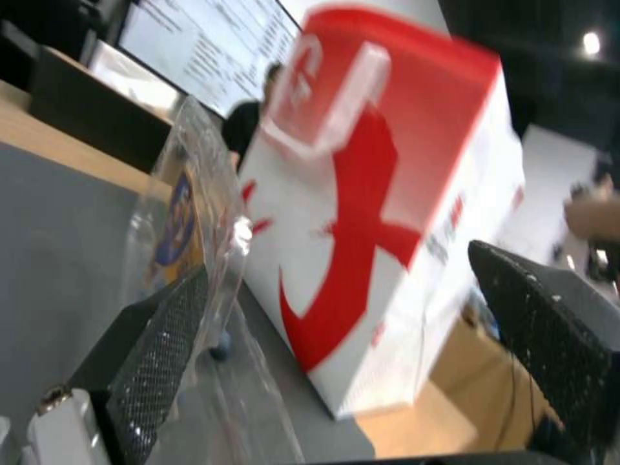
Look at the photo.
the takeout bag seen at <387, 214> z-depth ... 28.3 cm
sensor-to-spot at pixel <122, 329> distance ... 7.9 cm
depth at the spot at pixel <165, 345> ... 8.4 cm
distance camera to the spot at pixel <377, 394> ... 32.1 cm
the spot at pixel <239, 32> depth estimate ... 267.7 cm
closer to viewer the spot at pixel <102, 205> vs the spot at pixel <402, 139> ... The spot at pixel <402, 139>
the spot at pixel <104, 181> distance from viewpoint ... 39.4 cm
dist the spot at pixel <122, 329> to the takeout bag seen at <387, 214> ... 23.8 cm
